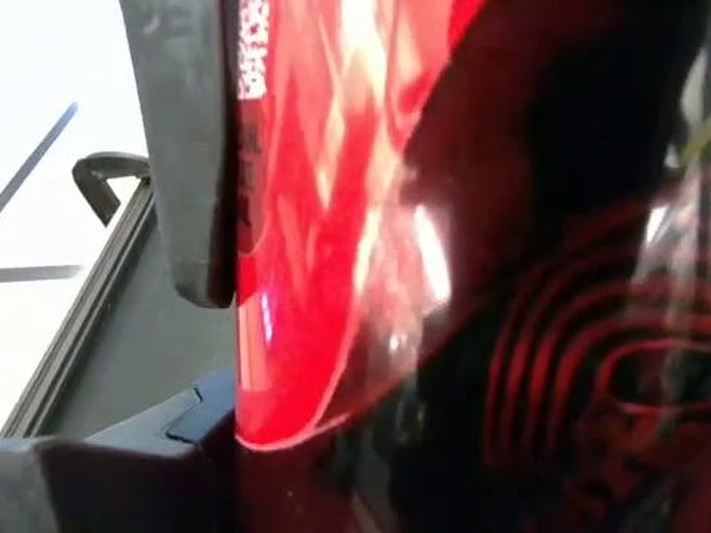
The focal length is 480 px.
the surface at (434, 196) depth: 4.8 centimetres
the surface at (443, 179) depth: 4.8 centimetres
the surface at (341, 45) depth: 4.8 centimetres
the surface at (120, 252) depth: 51.0 centimetres
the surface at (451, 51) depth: 4.4 centimetres
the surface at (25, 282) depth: 182.2 centimetres
